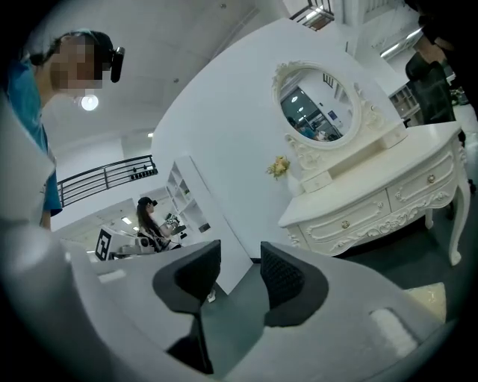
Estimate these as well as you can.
In this picture, how far from the camera is point x=188, y=148 in metres? Reply in plain English.
Answer:
The distance from the camera to point x=188, y=148 is 1.5 m.
How far from the camera would you say point x=140, y=171 is in metres? Reply in plain English.
Answer:
From where the picture was taken, point x=140, y=171 is about 2.6 m away.
Is the gap between the camera and point x=230, y=279 smaller than 0.7 m? True or false?
Answer:
False
From this vantage point, how far off is point x=168, y=114 in metres? Reply in plain English.
Answer:
In this image, the depth of point x=168, y=114 is roughly 1.6 m.
what is distance of point x=154, y=153 to the camera
Use metres. Reply in plain English.
Answer:
Point x=154, y=153 appears at a camera distance of 2.6 m.
